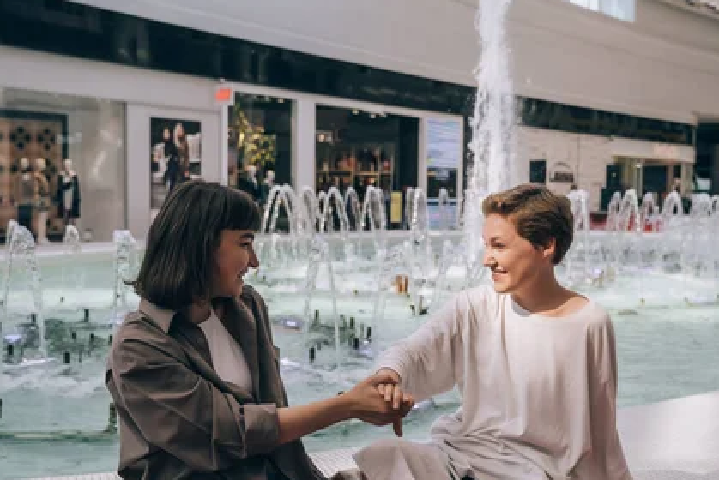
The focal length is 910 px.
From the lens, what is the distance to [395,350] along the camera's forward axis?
84.4 inches

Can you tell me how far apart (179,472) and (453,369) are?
75cm

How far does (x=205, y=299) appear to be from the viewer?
1861 mm

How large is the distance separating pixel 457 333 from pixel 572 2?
27853 millimetres

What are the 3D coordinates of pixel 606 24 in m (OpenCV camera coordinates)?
(7.84, -6.82, 29.07)

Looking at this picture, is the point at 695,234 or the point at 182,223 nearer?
the point at 182,223

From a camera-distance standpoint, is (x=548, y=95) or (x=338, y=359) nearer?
(x=338, y=359)

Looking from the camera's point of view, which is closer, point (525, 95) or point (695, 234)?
point (695, 234)

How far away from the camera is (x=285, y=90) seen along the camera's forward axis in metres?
20.4

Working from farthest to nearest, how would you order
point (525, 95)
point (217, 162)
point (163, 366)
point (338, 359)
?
point (525, 95) > point (217, 162) > point (338, 359) > point (163, 366)

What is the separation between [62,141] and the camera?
17.0 meters

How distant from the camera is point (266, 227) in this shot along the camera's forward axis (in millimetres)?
21420

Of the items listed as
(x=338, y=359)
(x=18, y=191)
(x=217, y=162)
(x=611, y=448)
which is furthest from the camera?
(x=217, y=162)

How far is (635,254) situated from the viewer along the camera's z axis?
17.9m

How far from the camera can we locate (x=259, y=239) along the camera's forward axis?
56.5 feet

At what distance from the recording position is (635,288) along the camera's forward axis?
38.2 ft

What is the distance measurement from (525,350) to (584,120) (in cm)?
2847

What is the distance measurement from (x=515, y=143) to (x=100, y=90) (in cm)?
1414

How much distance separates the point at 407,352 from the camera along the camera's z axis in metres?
2.15

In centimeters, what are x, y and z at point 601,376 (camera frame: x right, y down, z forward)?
(55, 31, 204)

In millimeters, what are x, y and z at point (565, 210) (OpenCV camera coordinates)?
(489, -71, 2162)

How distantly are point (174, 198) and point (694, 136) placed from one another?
35394 millimetres

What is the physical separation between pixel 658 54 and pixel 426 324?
31.7m
